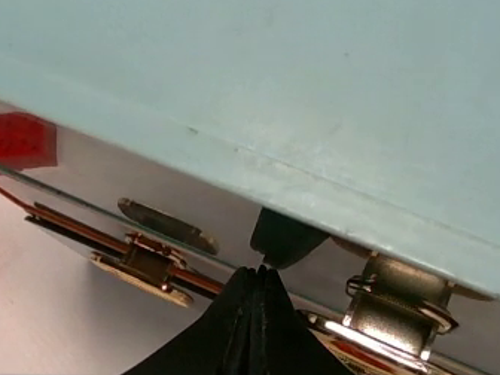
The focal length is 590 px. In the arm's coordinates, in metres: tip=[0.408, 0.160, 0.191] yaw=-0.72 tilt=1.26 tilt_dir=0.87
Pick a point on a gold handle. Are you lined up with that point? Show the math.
Gold handle: at (396, 304)
Going straight down, the gripper lands at: (256, 283)
Gap right in the picture ≈ 0.030 m
Gap up in the picture ≈ -0.015 m
Picture right, in the arm's axes = (cos(yaw), sin(yaw)) = (cos(-0.72), sin(-0.72)) = (0.752, -0.659)
Picture up, in the arm's axes = (-sin(yaw), cos(yaw)) = (0.659, 0.752)
Move = gap right * picture right + gap up * picture up = 0.030 * (0.752, -0.659) + (-0.015) * (0.659, 0.752) = (0.013, -0.031) m
New position = tip + move = (0.408, 0.160) + (0.013, -0.031) = (0.421, 0.129) m
Length of the move = sqrt(0.013^2 + (-0.031)^2) = 0.034 m
Lined up (within 0.02 m)? 0.034 >= 0.02, so no
